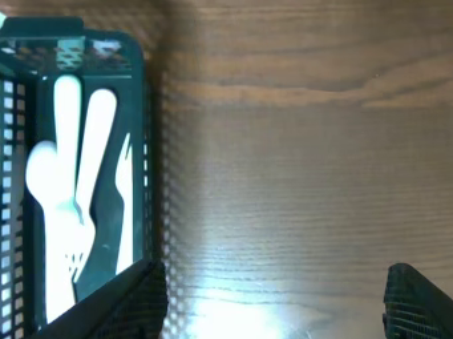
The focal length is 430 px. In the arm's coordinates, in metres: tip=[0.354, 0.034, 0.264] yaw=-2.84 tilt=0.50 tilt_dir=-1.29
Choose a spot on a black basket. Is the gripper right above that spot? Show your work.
Black basket: at (15, 59)
Spot straight below the gripper: (270, 198)
Error right in the picture ≈ -0.188 m
Error up in the picture ≈ 0.106 m
Picture right, in the arm's axes = (cos(yaw), sin(yaw)) = (cos(-2.84), sin(-2.84)) = (-0.955, -0.297)
Picture up, in the arm's axes = (-sin(yaw), cos(yaw)) = (0.297, -0.955)
Move = error right × picture right + error up × picture up = -0.188 × (-0.955, -0.297) + 0.106 × (0.297, -0.955) = (0.211, -0.045) m
New position = tip + move = (0.354, 0.034) + (0.211, -0.045) = (0.565, -0.011) m
Distance to move = √(0.211² + (-0.045)²) = 0.216 m
Lined up (within 0.02 m)? 0.216 ≥ 0.02, so no
